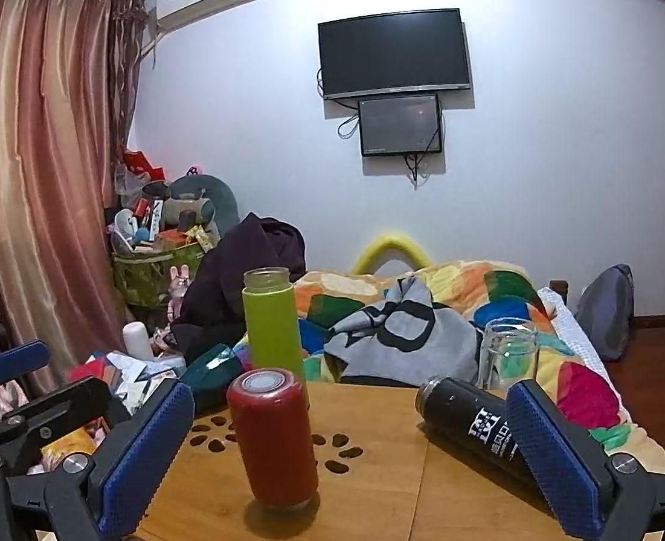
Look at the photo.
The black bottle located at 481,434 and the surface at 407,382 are twenty-nine centimetres apart.
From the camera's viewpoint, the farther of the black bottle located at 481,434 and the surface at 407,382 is the surface at 407,382.
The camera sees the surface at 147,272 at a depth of one hundred eighty-seven centimetres.
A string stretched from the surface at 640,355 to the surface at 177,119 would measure three hundred eight centimetres.
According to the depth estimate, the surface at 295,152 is one hundred ninety-nine centimetres from the camera.
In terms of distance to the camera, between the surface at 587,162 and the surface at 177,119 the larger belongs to the surface at 177,119.
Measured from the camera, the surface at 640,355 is one hundred forty-five centimetres away.
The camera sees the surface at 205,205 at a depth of two hundred centimetres.
